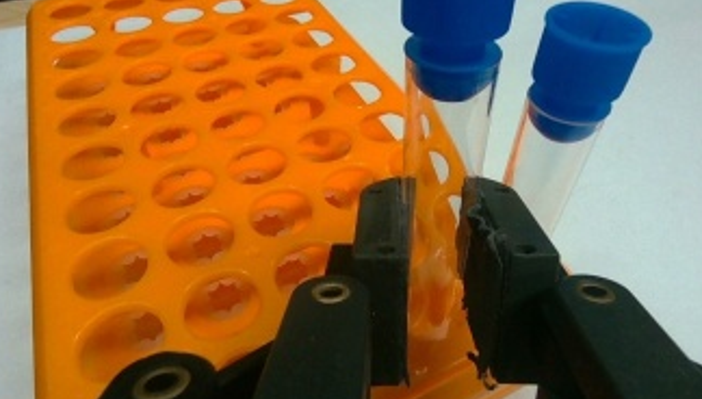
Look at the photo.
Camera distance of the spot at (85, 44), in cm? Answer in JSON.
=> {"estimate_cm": 20.4}
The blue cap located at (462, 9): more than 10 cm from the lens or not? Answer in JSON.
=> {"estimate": false}
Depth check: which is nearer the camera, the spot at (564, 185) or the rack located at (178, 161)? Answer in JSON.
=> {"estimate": "spot at (564, 185)"}
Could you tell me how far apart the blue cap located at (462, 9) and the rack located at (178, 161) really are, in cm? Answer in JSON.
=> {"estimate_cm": 11.7}
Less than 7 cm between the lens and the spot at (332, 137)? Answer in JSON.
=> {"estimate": false}
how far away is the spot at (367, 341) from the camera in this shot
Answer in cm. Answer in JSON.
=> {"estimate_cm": 6.2}
